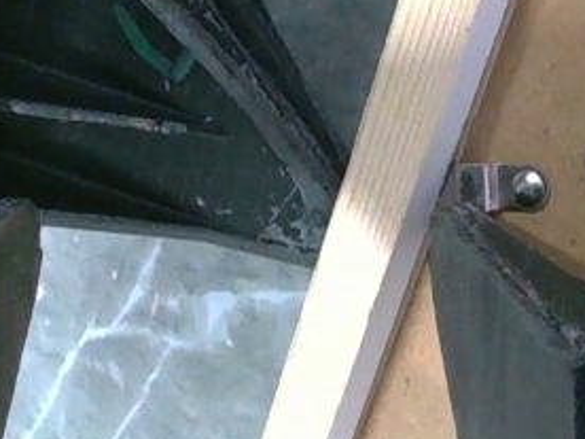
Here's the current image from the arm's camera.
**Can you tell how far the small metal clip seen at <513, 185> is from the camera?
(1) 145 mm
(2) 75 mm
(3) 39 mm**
(1)

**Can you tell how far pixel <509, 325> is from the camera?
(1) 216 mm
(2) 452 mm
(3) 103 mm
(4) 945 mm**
(3)

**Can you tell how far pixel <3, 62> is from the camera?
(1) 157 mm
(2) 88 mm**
(1)

